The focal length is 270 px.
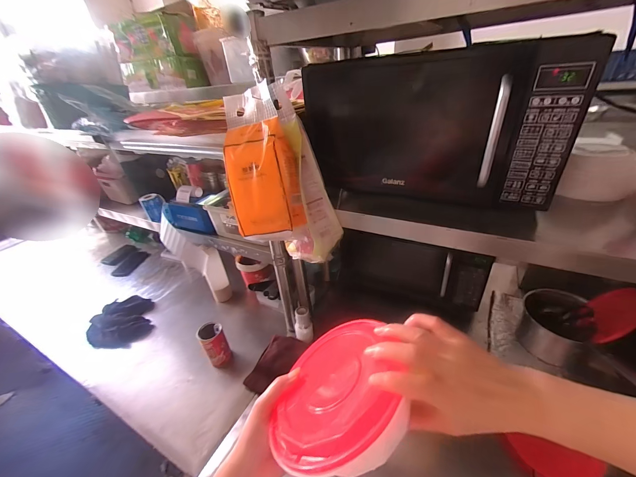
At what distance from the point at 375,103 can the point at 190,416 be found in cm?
86.4

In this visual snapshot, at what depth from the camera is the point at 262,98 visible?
513 millimetres

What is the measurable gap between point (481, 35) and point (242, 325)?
0.983 m

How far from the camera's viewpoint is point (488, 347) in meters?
0.753

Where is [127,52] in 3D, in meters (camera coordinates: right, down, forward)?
(-0.751, -0.731, 1.075)

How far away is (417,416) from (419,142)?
555 mm

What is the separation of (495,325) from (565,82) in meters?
0.660

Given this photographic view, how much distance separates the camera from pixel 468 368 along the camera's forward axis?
242mm

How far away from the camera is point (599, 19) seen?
516 millimetres

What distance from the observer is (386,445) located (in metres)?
0.249

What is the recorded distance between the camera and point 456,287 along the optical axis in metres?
0.810

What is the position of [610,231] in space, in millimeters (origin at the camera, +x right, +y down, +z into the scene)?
(576, -14, 537)

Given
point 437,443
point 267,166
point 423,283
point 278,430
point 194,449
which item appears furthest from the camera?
point 423,283

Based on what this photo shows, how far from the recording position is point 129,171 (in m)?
1.035

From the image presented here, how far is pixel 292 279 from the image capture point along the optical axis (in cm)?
77.3

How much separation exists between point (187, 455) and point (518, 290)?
1.049m

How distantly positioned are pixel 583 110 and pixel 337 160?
403mm

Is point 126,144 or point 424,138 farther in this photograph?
point 126,144

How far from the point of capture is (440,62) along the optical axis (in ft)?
1.820

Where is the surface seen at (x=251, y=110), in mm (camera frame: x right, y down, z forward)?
(-130, -250, 532)

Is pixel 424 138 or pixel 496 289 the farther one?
pixel 496 289

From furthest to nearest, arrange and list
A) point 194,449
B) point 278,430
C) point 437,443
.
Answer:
point 194,449
point 437,443
point 278,430

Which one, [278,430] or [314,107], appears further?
[314,107]
